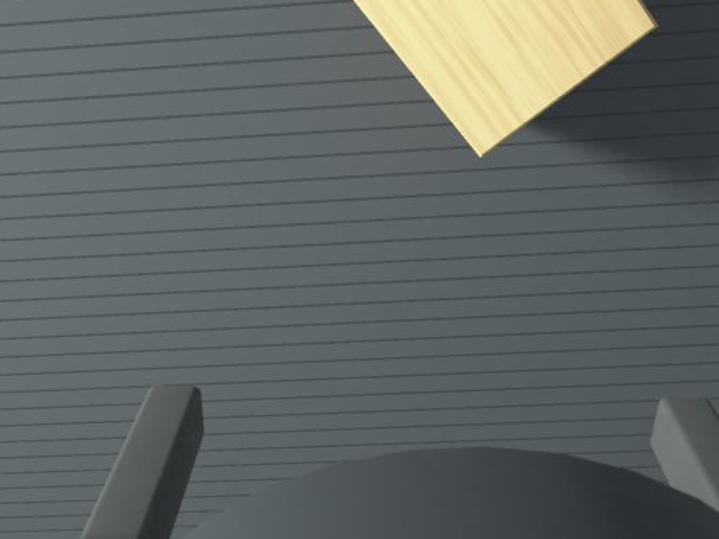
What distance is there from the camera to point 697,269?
304mm

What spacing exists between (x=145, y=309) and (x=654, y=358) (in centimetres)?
20.4

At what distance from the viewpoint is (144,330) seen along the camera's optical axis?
331 millimetres

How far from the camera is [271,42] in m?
0.28

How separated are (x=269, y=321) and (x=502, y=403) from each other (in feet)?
0.34

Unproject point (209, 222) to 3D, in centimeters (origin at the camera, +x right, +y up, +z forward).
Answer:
(-5.6, 1.8, 30.7)

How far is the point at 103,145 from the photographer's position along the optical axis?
0.30m

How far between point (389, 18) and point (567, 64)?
0.05 meters

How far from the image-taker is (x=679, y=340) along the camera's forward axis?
0.32 m

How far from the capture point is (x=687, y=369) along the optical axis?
0.32 meters

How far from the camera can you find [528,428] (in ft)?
1.12

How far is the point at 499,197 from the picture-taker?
29.5cm

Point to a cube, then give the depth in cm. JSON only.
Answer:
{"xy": [500, 22], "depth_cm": 21.2}

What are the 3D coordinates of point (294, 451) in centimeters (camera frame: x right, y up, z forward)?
(-2.8, -8.0, 35.5)
